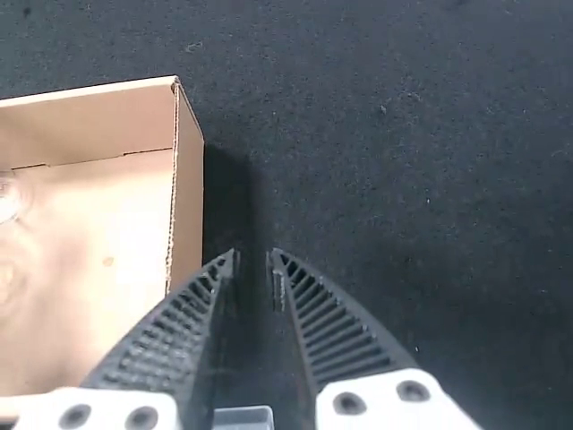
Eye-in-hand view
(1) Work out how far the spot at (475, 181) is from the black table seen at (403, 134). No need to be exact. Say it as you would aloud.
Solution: two inches
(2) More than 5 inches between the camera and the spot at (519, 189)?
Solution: yes
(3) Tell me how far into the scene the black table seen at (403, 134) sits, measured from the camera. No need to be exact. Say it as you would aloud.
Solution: nine inches
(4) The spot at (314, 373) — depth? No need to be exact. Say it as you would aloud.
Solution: three inches
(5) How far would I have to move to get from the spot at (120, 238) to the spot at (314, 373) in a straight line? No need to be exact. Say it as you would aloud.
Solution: six inches
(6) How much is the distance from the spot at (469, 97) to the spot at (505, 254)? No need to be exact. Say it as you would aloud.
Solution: four inches
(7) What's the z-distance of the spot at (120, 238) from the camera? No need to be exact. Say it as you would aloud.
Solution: nine inches
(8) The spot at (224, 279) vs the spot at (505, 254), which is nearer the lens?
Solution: the spot at (224, 279)
